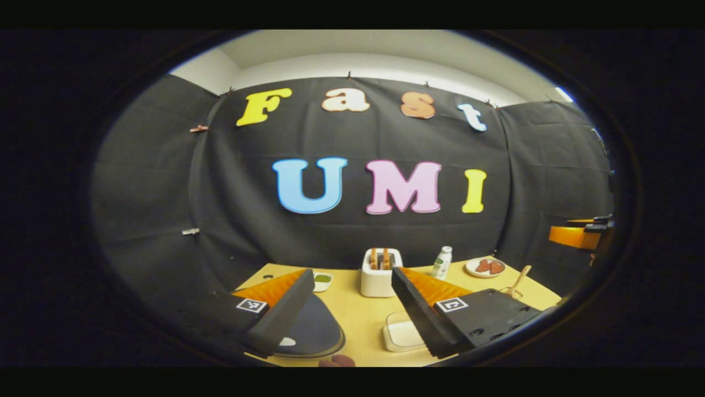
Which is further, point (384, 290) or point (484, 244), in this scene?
point (484, 244)

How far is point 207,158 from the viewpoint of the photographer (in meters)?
0.680

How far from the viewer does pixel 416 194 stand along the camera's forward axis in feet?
2.600

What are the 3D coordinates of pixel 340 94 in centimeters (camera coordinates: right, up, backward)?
(-5.8, 59.9, -72.4)

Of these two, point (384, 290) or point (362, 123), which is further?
point (362, 123)

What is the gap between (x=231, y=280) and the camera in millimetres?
792

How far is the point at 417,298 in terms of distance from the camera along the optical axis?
0.082m

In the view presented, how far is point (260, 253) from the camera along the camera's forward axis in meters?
0.804

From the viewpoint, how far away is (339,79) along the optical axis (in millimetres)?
715

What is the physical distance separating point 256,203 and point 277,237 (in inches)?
8.49

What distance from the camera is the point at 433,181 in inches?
30.59

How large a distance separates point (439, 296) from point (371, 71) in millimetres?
1105

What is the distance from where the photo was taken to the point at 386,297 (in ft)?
1.730

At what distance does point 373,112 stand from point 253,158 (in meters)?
0.636

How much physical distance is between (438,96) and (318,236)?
1079 millimetres

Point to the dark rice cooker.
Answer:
(316, 331)

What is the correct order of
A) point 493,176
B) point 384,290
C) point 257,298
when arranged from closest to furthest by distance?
point 257,298 < point 384,290 < point 493,176

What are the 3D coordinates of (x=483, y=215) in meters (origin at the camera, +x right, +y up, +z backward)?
(0.714, -0.098, -0.759)
